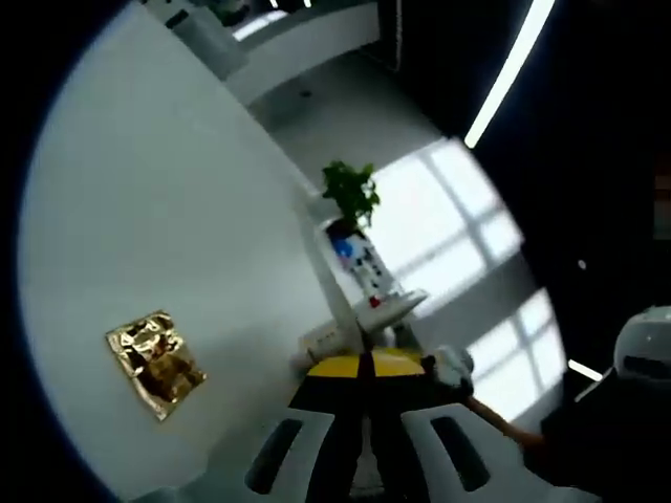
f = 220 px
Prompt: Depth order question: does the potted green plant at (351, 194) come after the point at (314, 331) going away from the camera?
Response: Yes

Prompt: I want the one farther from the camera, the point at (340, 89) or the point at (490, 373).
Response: The point at (340, 89)

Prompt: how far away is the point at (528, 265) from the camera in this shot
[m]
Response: 2.1m

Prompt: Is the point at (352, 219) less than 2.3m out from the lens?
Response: Yes

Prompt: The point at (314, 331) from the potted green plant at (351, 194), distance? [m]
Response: 0.8m

